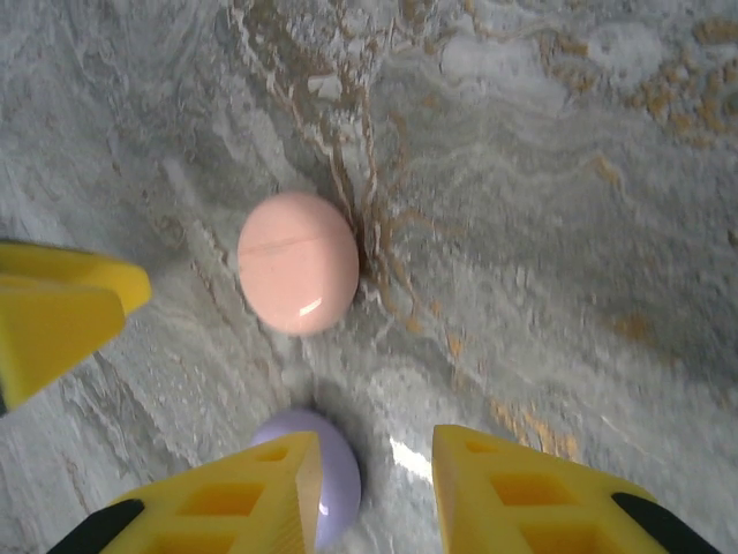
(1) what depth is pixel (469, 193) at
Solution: ~13.0 centimetres
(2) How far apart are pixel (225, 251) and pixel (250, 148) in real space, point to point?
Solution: ~4.7 centimetres
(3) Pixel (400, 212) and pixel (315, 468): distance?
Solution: ~8.4 centimetres
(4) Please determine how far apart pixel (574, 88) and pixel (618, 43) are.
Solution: ~1.3 centimetres
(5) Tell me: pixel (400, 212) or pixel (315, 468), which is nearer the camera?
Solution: Pixel (315, 468)
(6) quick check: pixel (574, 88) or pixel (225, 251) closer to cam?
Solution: Pixel (574, 88)
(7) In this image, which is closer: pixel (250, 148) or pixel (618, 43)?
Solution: Pixel (618, 43)
